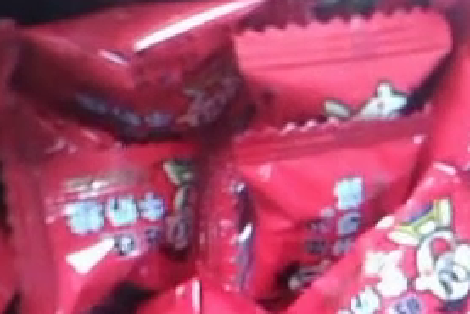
In this image, the depth of the candy seen at x=343, y=67 is roughly 11 cm.
The longest visible dimension of the candy seen at x=343, y=67 is 3 cm.
